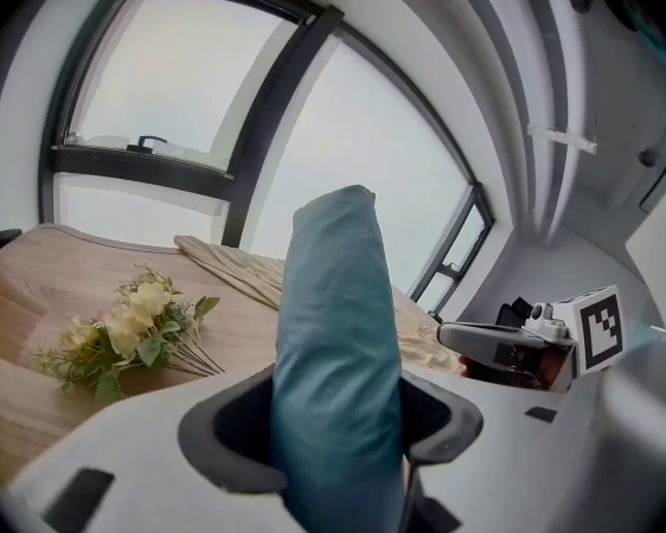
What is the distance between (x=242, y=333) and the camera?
0.860 ft

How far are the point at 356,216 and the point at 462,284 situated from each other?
2.646 metres

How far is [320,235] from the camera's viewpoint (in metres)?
0.106

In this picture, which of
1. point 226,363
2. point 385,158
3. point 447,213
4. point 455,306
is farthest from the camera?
point 455,306

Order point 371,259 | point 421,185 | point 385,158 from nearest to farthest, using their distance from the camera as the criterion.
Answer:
point 371,259 → point 385,158 → point 421,185

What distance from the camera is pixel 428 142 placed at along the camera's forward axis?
982mm

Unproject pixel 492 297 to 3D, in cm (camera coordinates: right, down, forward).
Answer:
(259.1, 47.9, 232.6)

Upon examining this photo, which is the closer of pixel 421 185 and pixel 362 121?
pixel 362 121

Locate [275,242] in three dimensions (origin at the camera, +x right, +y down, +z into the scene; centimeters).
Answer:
(-29.1, -12.5, 88.3)

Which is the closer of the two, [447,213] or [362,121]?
[362,121]

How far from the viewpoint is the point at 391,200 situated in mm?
1090

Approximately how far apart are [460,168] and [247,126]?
1.569m

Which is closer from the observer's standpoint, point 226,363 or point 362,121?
point 226,363

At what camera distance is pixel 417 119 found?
86.4 cm

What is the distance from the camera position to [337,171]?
2.770 ft

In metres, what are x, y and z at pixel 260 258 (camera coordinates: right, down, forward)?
(-0.211, -0.024, 0.499)

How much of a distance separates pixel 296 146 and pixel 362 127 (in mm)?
354

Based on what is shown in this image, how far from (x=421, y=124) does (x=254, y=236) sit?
1186 millimetres

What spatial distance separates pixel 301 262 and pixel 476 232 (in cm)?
260.2

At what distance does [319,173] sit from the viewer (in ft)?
2.670

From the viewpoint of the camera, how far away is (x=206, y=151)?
0.559 metres

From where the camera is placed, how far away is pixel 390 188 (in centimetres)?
104.1

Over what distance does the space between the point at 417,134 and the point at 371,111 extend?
0.371 meters
